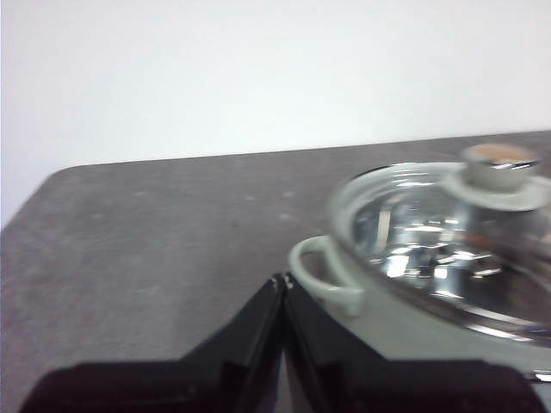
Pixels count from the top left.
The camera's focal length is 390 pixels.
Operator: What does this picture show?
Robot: A pale pot with a loop handle and a clear lid sits on a dark grey surface in front of a white background, with the dark gripper at the bottom of the view.
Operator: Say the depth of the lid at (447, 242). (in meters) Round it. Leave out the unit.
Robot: 0.37
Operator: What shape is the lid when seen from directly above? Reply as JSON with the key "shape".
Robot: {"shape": "round"}
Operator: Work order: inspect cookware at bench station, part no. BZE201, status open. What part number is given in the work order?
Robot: The part number in the work order is BZE201.
